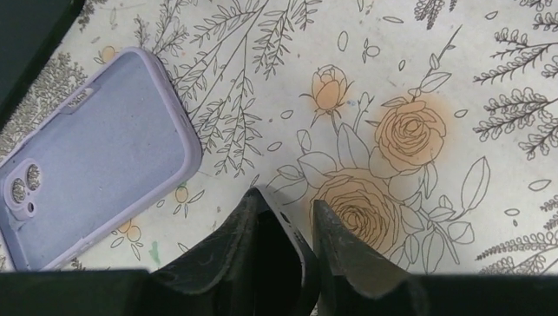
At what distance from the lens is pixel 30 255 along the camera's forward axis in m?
0.240

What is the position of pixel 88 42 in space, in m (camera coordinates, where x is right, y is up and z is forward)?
(-0.111, 0.067, 0.221)

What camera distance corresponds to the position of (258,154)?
17.3cm

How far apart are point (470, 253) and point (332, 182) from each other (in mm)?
59

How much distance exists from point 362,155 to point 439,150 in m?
0.030

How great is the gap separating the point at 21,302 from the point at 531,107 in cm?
14.9

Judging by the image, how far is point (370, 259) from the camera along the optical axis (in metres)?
0.086

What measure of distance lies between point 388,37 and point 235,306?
0.396ft

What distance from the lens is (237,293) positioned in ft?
0.226

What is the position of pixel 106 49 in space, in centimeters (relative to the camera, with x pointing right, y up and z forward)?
(-9.8, 6.1, 21.6)

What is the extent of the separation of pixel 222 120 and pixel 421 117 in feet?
0.299

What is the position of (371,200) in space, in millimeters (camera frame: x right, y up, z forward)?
(38, -17, 150)

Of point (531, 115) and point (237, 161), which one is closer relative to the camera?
point (531, 115)

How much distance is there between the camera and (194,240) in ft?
0.617

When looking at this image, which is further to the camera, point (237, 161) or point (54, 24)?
point (54, 24)

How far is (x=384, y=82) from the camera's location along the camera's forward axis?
14.9 centimetres

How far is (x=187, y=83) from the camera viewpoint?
191 millimetres

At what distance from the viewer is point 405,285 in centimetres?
3.5

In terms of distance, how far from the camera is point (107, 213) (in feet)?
0.695

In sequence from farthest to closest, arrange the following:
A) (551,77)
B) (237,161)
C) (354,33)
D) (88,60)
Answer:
1. (88,60)
2. (237,161)
3. (354,33)
4. (551,77)

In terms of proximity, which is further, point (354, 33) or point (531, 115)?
point (354, 33)

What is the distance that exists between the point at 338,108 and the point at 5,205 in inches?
9.14

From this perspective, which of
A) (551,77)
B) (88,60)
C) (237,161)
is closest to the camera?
(551,77)
